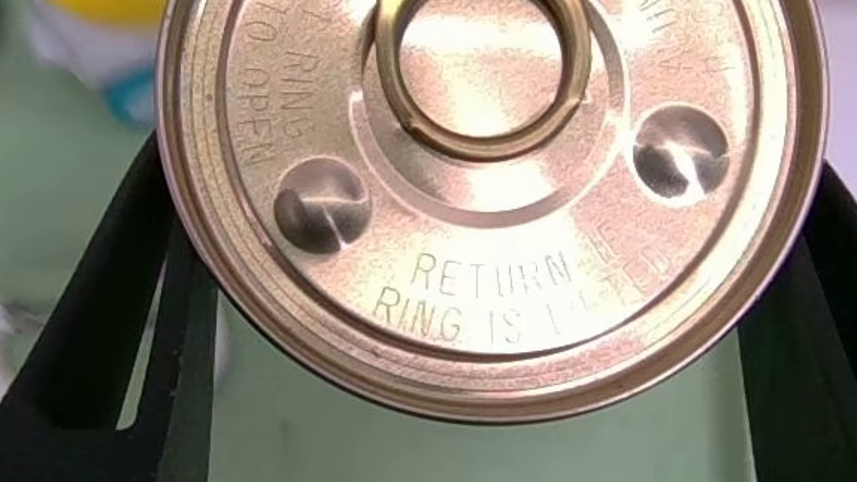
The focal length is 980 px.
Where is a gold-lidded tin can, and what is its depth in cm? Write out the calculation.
Pixel: (494, 90)
Edges: (157, 94), (826, 94)
Apparent size = 826 − 157 = 669 px
Actual size ≈ 7.1 cm
Depth = focal length × actual size / apparent size = 980 × 7.1 / 669 = 10.4 cm
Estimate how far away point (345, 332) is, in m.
0.10
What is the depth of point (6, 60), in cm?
27.1
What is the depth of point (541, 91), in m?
0.10
